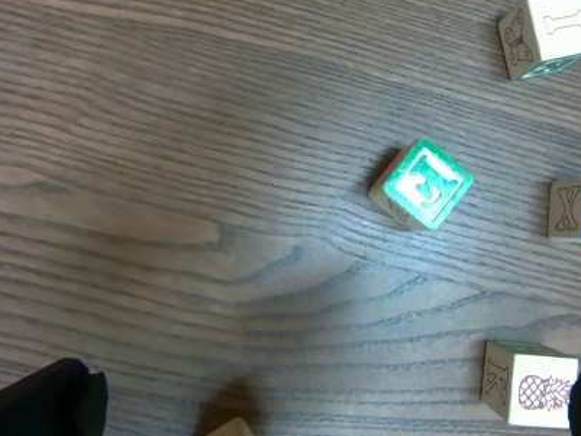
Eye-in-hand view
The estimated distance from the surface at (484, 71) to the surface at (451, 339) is 0.136 m.
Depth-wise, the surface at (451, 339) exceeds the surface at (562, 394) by 0.030 m.
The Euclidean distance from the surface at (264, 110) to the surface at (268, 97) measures 0.007 m.
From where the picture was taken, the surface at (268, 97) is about 0.229 m away.
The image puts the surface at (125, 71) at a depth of 0.227 m.
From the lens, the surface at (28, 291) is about 0.220 m away.
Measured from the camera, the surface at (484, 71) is 0.234 m away.
